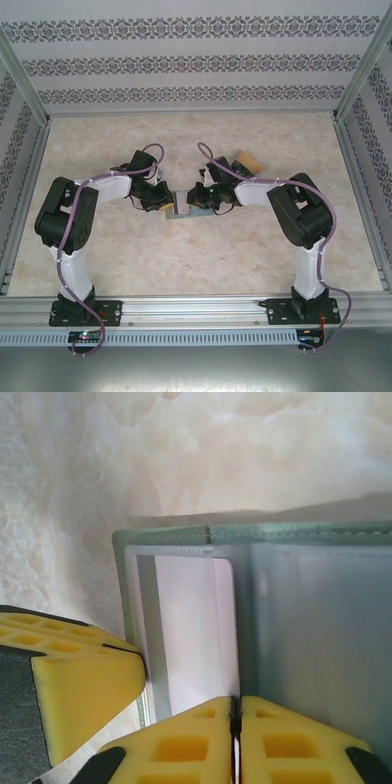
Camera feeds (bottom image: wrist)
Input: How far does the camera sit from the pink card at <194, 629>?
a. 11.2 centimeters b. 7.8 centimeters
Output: a
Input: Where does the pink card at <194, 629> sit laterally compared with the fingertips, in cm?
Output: Left 1.5 centimeters.
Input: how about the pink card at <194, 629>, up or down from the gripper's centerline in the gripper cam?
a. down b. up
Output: b
